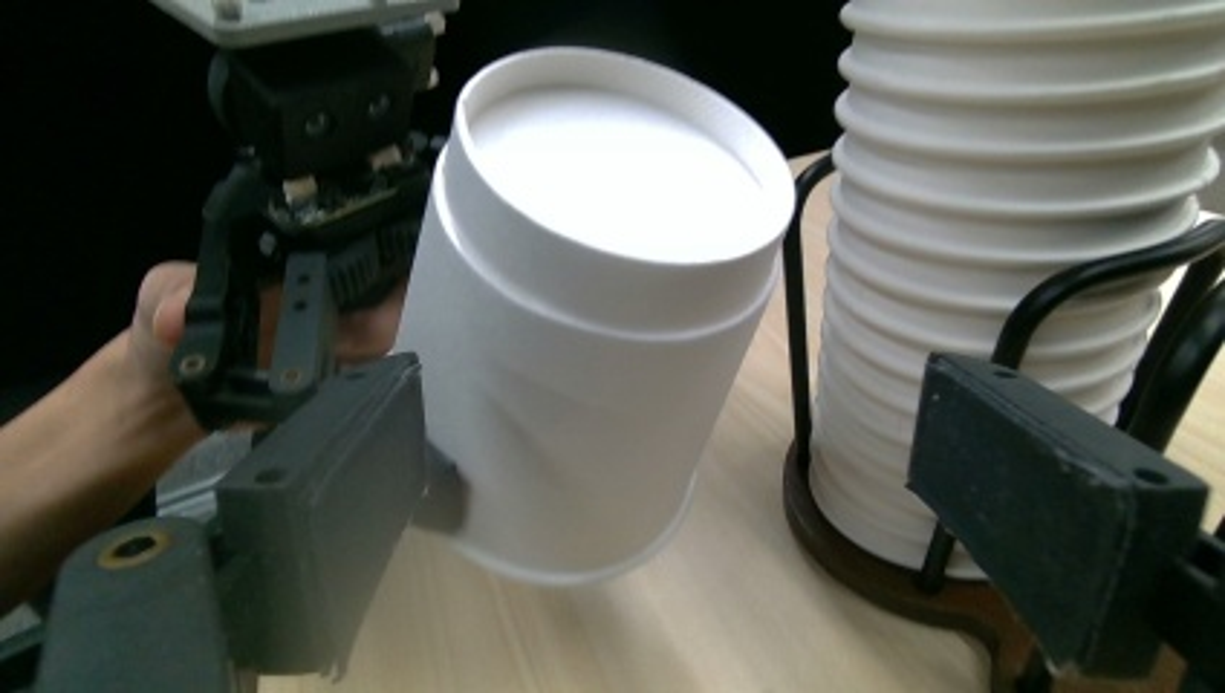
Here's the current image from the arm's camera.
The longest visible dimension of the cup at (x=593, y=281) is 11.2 centimetres.
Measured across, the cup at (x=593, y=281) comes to 6.2 centimetres.
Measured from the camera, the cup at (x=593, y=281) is 9.0 centimetres away.
